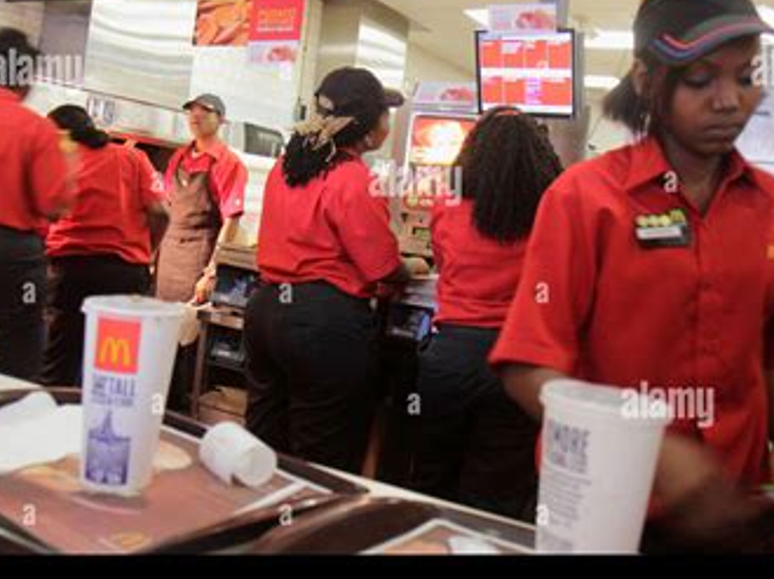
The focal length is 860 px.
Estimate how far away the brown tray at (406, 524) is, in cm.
97.9
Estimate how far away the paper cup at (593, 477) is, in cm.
80.4
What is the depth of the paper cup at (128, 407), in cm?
100.0
